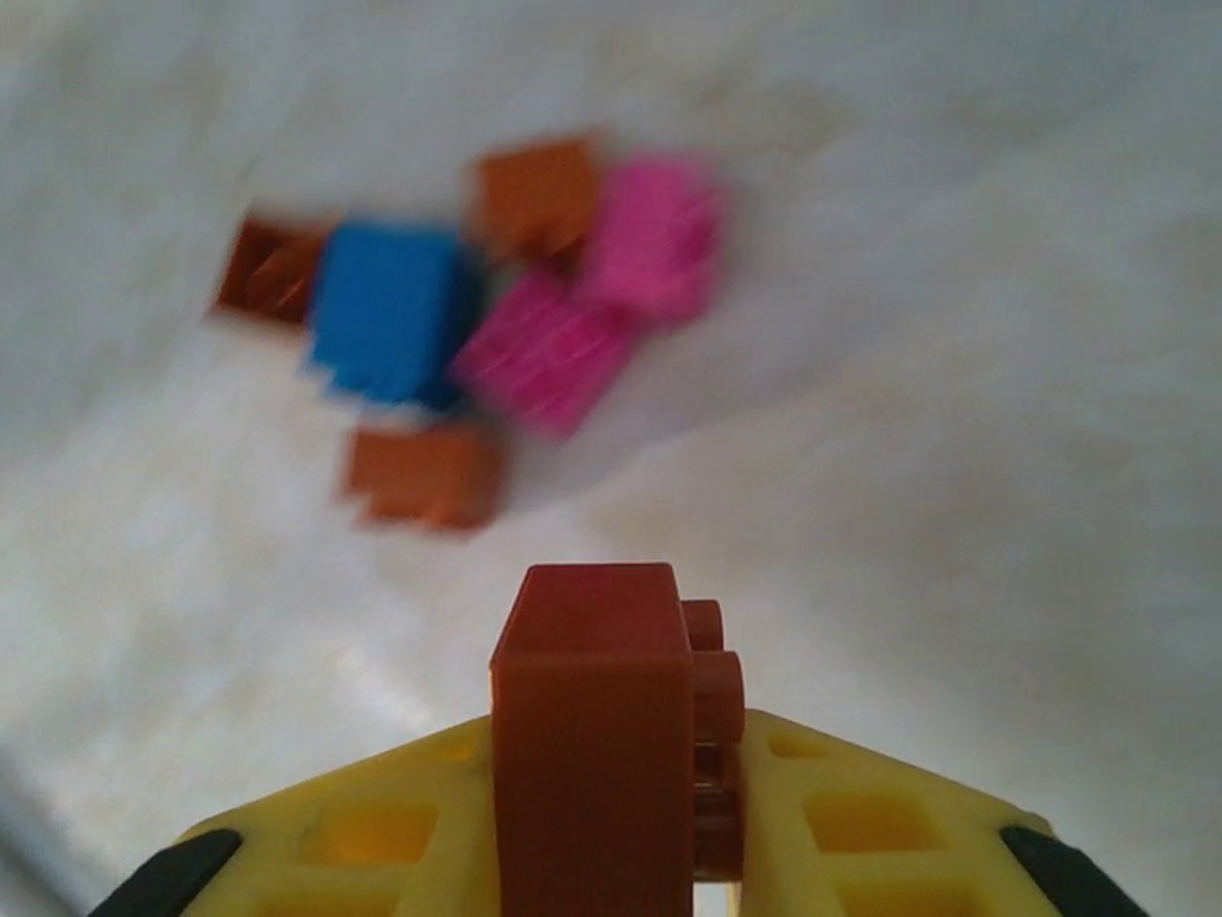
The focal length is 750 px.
Operator: Estimate the pink brick at pixel (541, 358)'s real width, not how big it looks in the image.
Robot: 3.4 centimetres.
